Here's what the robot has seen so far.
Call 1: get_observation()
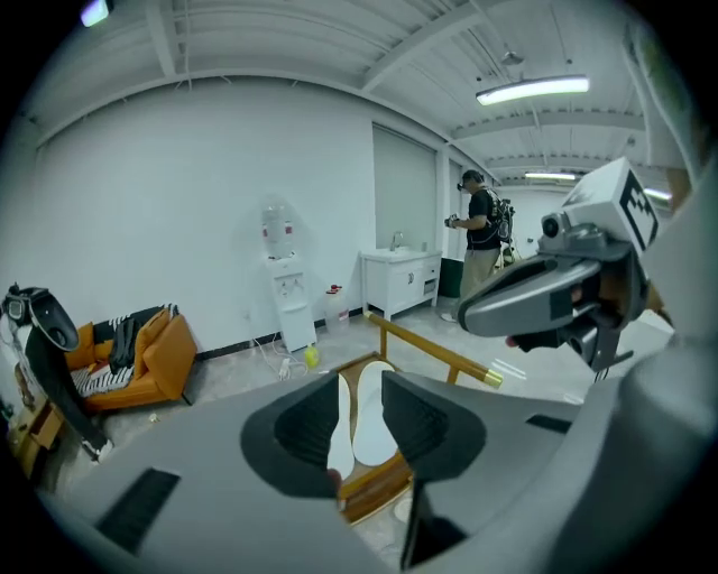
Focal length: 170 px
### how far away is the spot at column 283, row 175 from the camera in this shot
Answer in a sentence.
In camera coordinates, the spot at column 283, row 175 has a depth of 1.28 meters.

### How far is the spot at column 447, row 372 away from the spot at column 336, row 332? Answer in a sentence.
A straight line from the spot at column 447, row 372 to the spot at column 336, row 332 would be 1.14 meters long.

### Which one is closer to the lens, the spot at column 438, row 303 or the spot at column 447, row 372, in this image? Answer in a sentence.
Between the spot at column 438, row 303 and the spot at column 447, row 372, the one more in the foreground is the spot at column 447, row 372.

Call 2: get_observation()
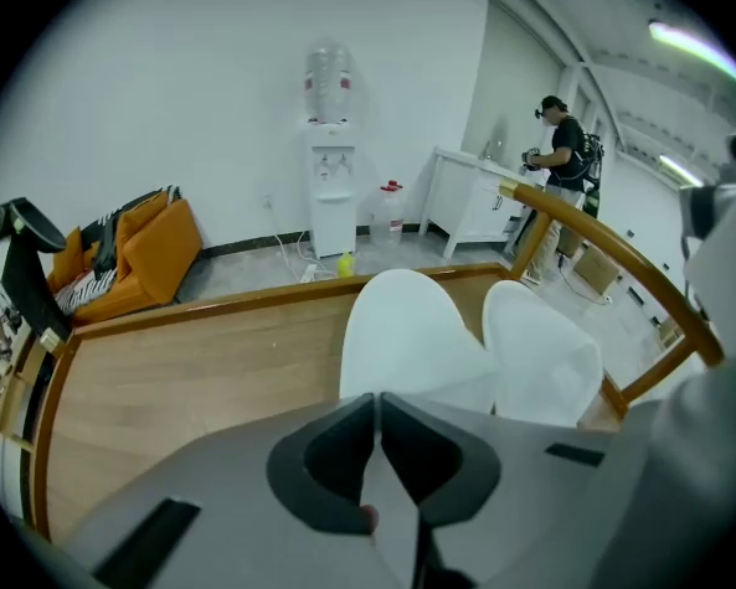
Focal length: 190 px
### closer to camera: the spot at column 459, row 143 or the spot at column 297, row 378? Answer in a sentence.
Looking at the spot at column 459, row 143 and the spot at column 297, row 378, what sits nearer the lens is the spot at column 297, row 378.

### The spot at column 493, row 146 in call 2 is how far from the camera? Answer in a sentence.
The spot at column 493, row 146 in call 2 has a depth from the camera of 1.21 meters.

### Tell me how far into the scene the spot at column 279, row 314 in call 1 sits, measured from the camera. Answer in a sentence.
From the lens, the spot at column 279, row 314 in call 1 is about 1.33 meters away.

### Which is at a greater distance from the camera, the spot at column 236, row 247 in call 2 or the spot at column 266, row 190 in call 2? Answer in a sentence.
When the spot at column 236, row 247 in call 2 and the spot at column 266, row 190 in call 2 are compared by camera distance, the farther is the spot at column 236, row 247 in call 2.

